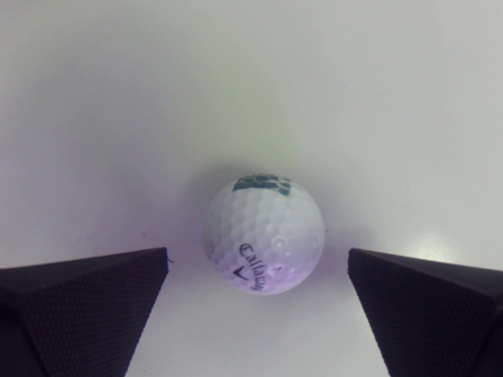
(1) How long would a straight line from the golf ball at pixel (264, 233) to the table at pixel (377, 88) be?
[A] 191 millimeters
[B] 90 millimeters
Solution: B
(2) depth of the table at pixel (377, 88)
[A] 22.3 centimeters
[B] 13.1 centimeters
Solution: B
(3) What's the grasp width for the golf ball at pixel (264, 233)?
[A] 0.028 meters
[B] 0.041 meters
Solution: B
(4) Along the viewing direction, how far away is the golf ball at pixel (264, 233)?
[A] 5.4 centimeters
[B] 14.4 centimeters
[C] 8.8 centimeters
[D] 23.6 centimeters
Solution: C
